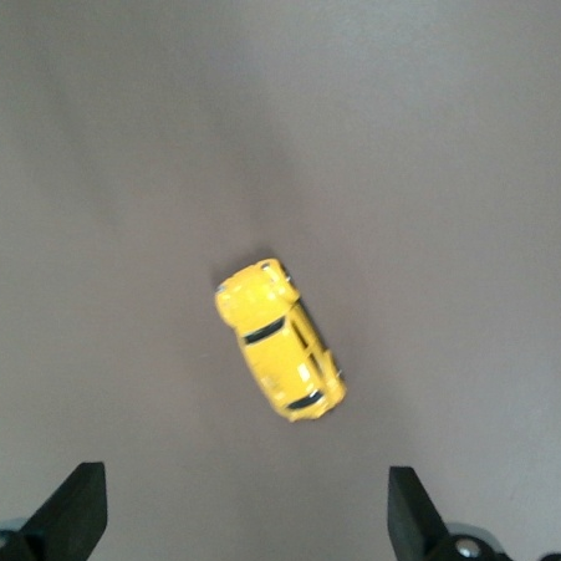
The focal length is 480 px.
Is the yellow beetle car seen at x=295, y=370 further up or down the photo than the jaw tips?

Up

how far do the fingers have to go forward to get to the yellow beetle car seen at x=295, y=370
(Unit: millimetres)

115 mm

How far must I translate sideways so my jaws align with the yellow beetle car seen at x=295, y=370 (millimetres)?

Right by 19 mm

